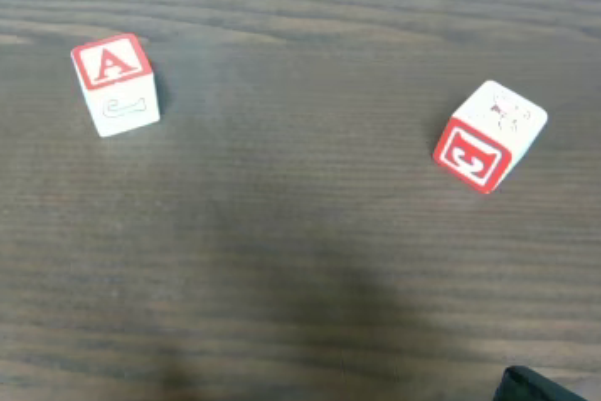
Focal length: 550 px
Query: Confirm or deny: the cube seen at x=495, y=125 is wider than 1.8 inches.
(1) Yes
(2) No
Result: 2
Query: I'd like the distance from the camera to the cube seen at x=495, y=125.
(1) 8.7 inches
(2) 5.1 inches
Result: 1
